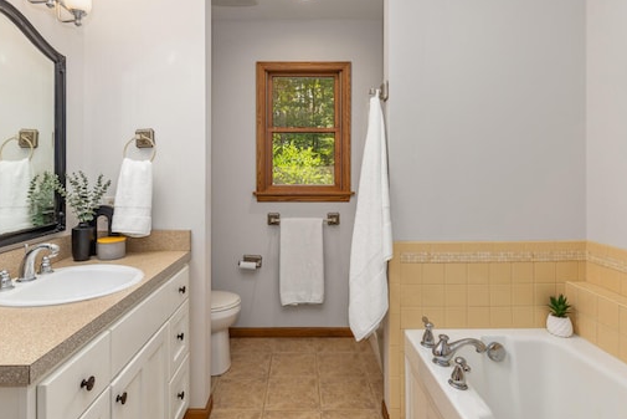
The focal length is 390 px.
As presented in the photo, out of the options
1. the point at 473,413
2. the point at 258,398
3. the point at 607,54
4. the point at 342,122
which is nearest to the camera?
the point at 473,413

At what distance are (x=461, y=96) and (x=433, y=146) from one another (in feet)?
0.90

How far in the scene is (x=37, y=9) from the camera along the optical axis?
5.26 feet

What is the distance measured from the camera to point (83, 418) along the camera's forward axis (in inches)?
40.2

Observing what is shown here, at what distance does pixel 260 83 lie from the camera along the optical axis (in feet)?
9.53

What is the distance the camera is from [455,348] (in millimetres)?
1673

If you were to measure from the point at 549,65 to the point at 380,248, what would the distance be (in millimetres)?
1213

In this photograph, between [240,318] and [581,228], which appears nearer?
[581,228]

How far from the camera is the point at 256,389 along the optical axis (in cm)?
231

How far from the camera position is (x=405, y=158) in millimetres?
1917

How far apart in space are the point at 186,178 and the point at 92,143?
52cm

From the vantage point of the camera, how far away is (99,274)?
1.60 m

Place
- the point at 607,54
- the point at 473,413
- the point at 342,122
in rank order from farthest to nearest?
the point at 342,122
the point at 607,54
the point at 473,413

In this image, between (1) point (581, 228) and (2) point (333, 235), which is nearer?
(1) point (581, 228)

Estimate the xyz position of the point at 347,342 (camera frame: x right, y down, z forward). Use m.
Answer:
(0.25, 0.98, 2.97)

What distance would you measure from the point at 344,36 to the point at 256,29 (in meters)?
0.67

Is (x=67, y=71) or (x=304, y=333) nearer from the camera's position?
(x=67, y=71)

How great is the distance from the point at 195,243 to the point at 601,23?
219 centimetres

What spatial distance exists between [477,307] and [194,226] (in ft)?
4.77

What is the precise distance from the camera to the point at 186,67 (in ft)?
6.25

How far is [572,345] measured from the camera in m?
1.80

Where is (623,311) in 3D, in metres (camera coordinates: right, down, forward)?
(1.25, 0.41, 1.65)

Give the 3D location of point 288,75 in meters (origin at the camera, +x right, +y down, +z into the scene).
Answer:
(-0.19, -1.04, 2.97)
